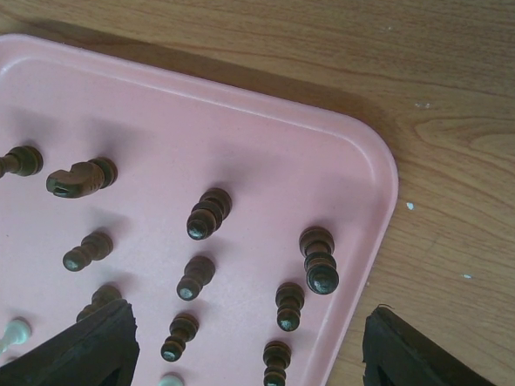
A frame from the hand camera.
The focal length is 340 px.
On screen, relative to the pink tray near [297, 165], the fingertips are lower.
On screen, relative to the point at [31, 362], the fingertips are higher.
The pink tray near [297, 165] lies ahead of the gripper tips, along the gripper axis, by 9 centimeters.
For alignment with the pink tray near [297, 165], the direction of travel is right.
